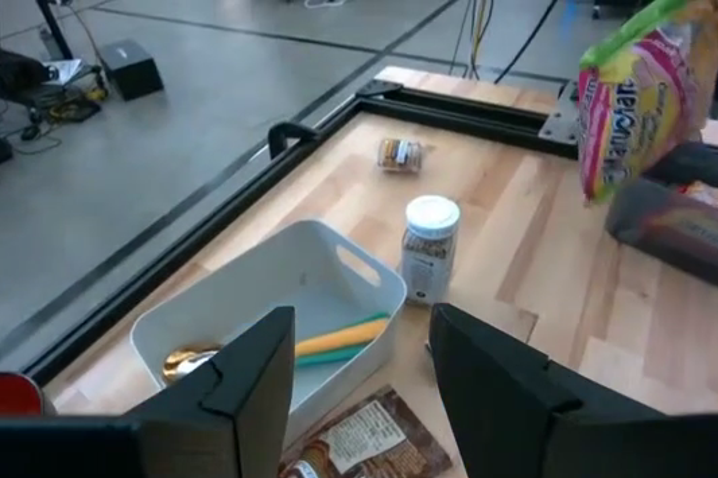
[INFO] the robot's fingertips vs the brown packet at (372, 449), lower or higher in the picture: Higher
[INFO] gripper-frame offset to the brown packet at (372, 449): 26mm right / 203mm down / 162mm forward
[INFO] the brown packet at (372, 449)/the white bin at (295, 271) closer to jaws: The brown packet
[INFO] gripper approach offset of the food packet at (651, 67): 198mm
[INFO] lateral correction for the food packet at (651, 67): Right
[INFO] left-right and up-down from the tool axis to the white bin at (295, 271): 40mm left / 119mm down
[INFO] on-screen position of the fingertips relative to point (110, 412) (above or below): Above
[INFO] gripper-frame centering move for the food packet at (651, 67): 195mm right / 68mm up
